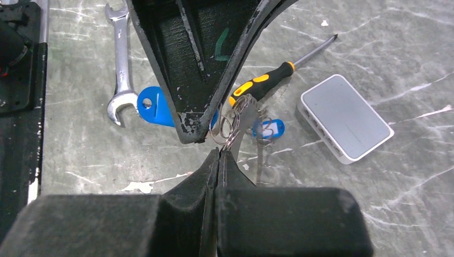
If you numbered the wrench @ (125, 96) and the screwdriver @ (257, 87) from right to left, which would get number 1: the screwdriver @ (257, 87) or the wrench @ (125, 96)? Answer: the screwdriver
If the image gets a direction arrow showing which way the gripper must move to reach the wrench @ (125, 96), does it point left or right? Answer: left
